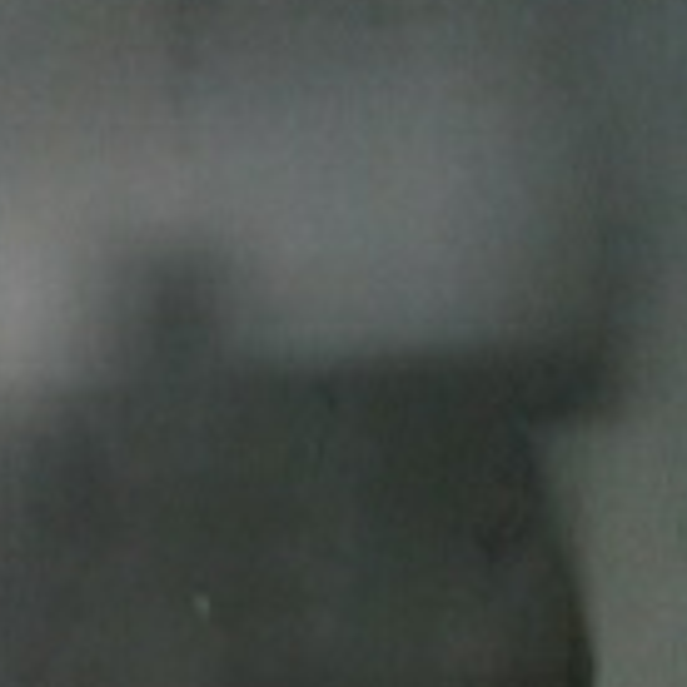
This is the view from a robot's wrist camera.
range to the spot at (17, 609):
9.5 centimeters
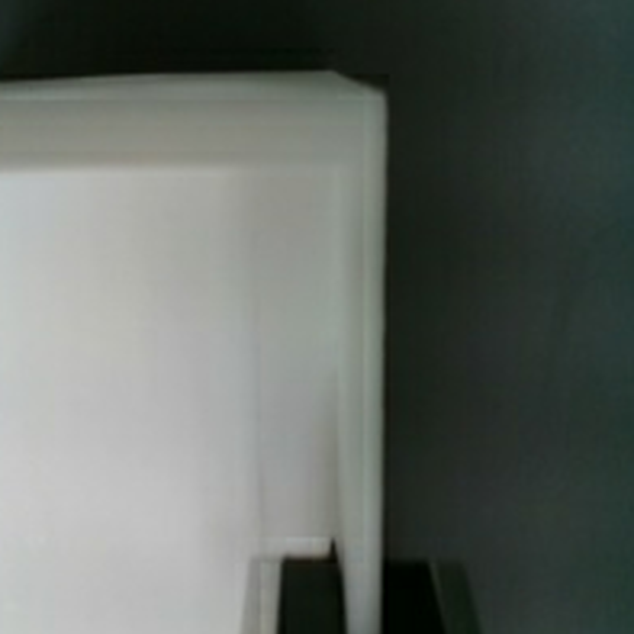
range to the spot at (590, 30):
17.3 centimeters
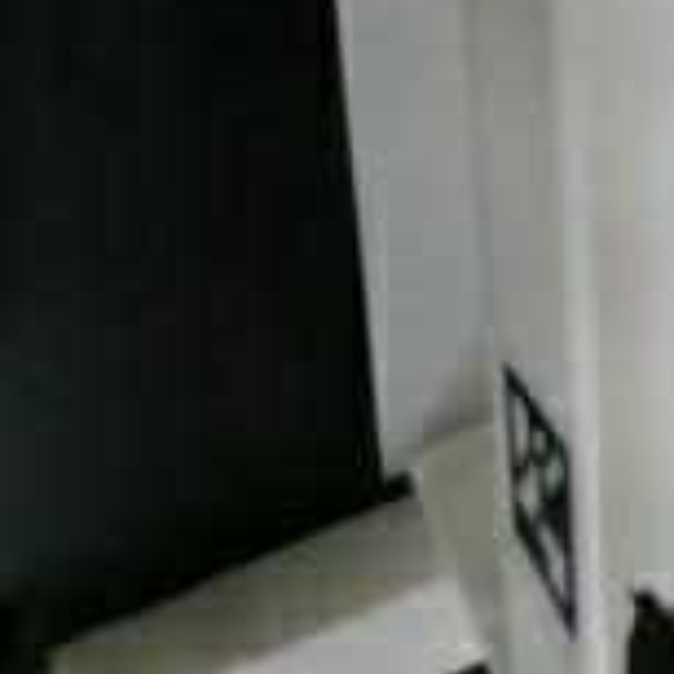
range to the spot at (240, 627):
21.5 centimeters
